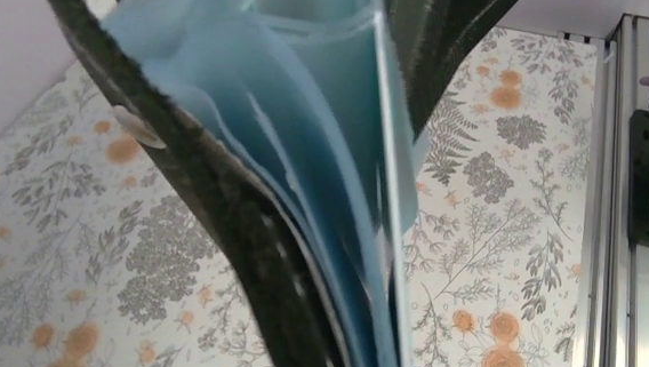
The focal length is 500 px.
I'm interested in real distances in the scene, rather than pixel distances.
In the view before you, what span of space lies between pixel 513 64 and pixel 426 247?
1.065ft

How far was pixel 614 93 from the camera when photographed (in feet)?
2.067

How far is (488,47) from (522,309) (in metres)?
0.400

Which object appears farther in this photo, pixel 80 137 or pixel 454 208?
pixel 80 137

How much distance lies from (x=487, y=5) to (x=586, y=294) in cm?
43.8

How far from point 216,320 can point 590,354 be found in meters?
0.355

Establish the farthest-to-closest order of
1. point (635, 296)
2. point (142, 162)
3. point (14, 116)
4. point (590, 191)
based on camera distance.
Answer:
1. point (14, 116)
2. point (142, 162)
3. point (590, 191)
4. point (635, 296)

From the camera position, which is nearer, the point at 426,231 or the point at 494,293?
the point at 494,293

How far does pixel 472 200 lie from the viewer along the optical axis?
1.777 ft

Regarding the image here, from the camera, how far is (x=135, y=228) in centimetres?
55.5

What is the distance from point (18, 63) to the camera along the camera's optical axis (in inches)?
26.27

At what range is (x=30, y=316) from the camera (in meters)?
0.502

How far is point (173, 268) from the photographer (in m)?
0.522

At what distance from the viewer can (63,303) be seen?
0.507 meters

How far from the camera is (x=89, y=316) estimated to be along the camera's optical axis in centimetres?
49.6

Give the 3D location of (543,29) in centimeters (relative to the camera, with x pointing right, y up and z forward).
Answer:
(35.5, 25.0, 78.5)

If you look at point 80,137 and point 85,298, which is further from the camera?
point 80,137

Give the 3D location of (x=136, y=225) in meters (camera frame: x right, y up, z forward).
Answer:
(-0.203, -0.047, 0.558)

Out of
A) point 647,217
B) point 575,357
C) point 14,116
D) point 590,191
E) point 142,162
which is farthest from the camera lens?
point 14,116

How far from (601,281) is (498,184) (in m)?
0.151

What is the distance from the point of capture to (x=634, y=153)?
552mm

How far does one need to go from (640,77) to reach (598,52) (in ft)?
0.264

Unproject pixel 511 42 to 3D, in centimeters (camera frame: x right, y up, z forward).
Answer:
(27.0, 20.2, 70.2)
